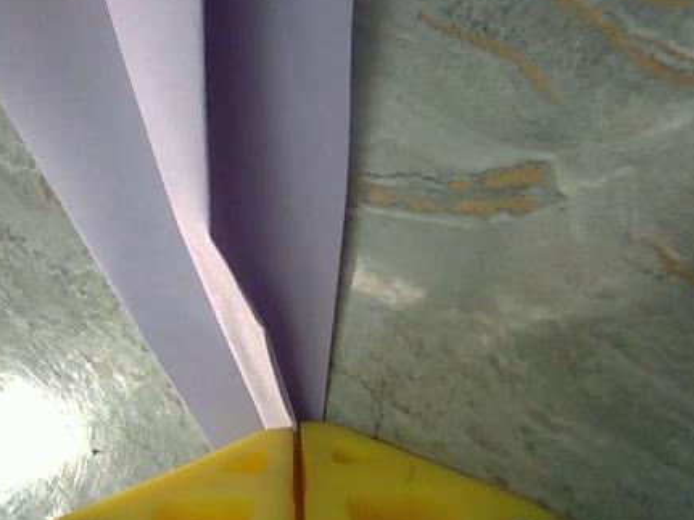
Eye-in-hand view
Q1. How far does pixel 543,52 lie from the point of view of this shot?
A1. 6.5 centimetres from the camera.

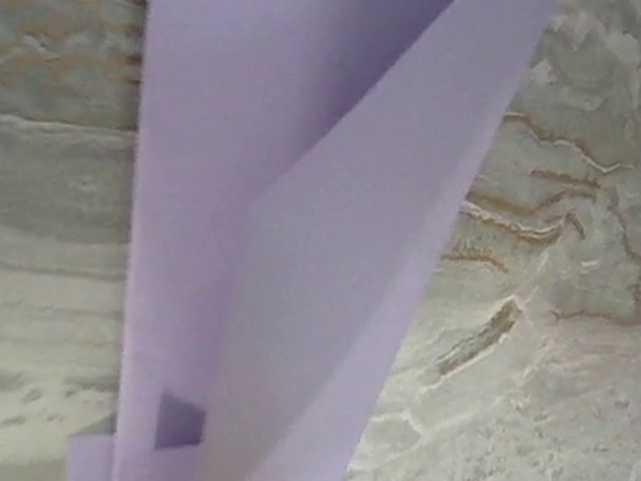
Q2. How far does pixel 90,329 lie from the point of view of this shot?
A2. 10.6 centimetres from the camera.

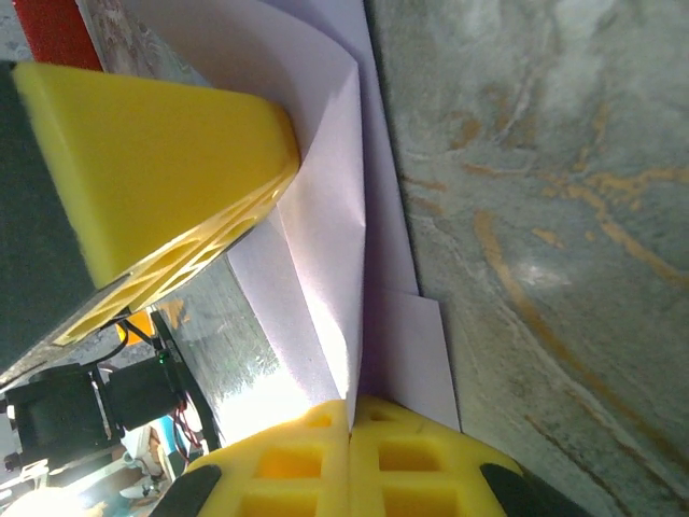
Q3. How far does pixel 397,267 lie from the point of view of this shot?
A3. 7.4 centimetres from the camera.

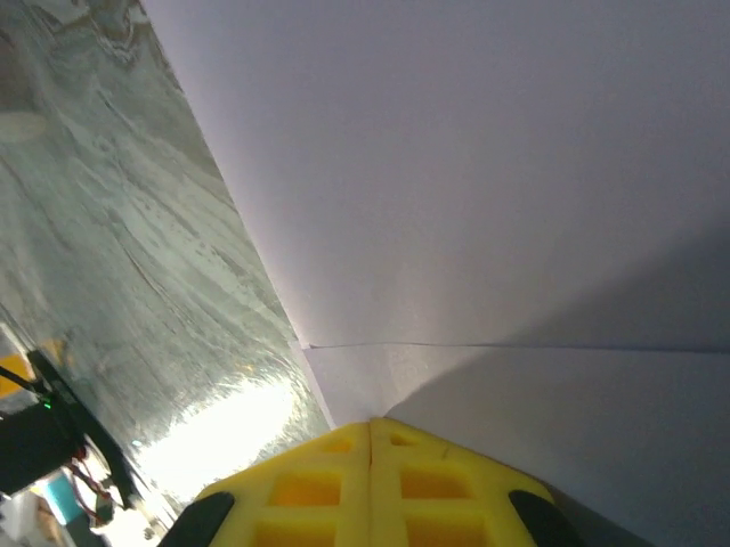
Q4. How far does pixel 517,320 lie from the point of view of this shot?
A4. 6.1 centimetres from the camera.

